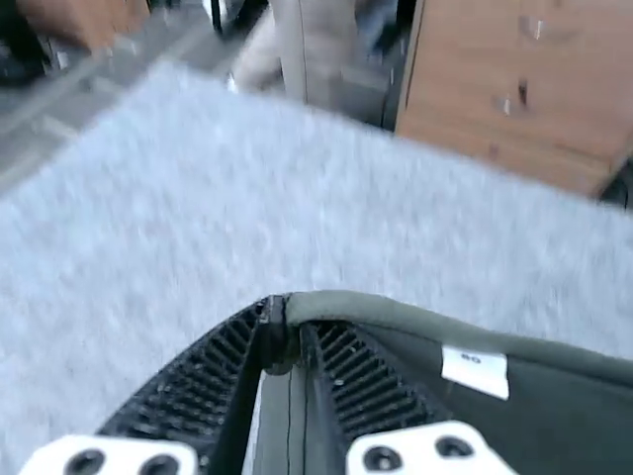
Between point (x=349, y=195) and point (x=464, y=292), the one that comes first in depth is point (x=464, y=292).
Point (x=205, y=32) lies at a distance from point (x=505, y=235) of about 144.8cm.
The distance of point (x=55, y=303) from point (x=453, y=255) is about 28.1cm.
